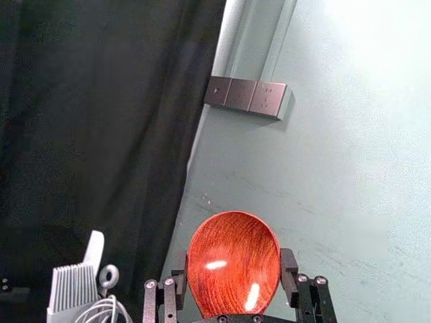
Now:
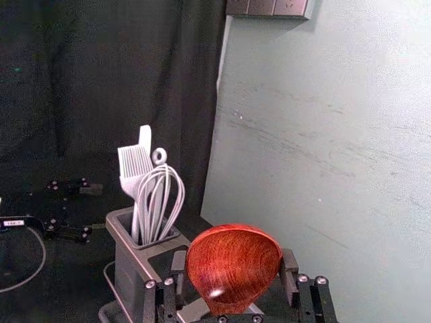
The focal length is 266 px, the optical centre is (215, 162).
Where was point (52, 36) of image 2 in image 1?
[19, 101]
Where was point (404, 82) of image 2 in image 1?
[369, 191]
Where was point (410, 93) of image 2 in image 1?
[376, 202]
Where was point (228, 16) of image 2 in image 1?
[206, 104]
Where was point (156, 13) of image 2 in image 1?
[136, 93]
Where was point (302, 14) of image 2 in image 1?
[275, 115]
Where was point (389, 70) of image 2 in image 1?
[355, 177]
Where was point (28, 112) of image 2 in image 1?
out of view
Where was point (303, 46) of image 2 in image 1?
[275, 142]
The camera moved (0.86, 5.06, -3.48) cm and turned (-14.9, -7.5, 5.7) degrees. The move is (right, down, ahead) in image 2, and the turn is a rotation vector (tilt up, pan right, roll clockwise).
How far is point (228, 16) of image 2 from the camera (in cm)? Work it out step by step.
In image 1: (206, 104)
Lens distortion: small
Without the rotation = (206, 104) rotated by (14.9, 7.5, -5.7) degrees = (232, 25)
Disparity in y = 25 − 16 = 9 px, too small to triangulate
Estimated depth ≈ 81.6 cm
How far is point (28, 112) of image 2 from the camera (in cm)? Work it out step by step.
In image 1: out of view, so can't triangulate
Estimated depth ≈ 66.7 cm
